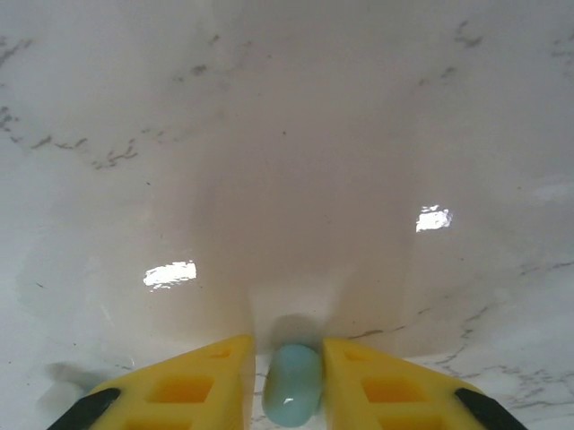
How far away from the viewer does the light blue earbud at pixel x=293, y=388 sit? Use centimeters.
8.4 centimeters
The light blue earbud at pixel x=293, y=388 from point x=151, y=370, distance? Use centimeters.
3.3 centimeters
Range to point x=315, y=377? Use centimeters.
8.7 centimeters
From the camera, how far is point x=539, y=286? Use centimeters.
7.8 centimeters
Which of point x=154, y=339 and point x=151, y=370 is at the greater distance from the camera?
Point x=154, y=339
